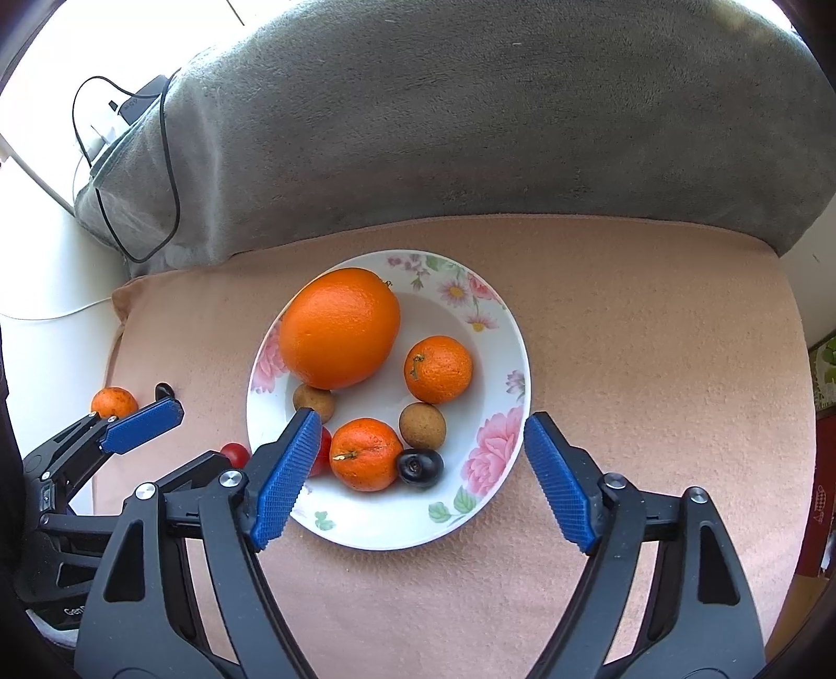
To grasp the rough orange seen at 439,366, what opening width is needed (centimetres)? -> approx. 3.6 centimetres
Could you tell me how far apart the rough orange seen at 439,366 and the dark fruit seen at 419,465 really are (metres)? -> approx. 0.051 metres
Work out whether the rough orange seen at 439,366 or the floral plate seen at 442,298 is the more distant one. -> the floral plate
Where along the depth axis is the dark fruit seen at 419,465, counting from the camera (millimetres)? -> approx. 149 millimetres
